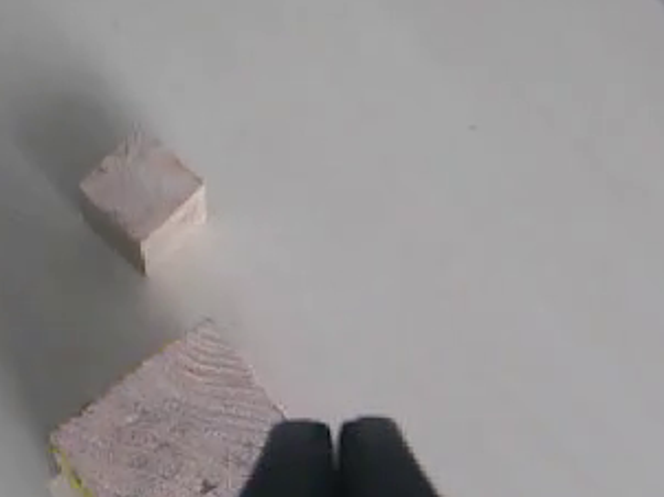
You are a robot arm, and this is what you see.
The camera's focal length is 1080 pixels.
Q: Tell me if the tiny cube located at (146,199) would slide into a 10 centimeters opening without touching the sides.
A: yes
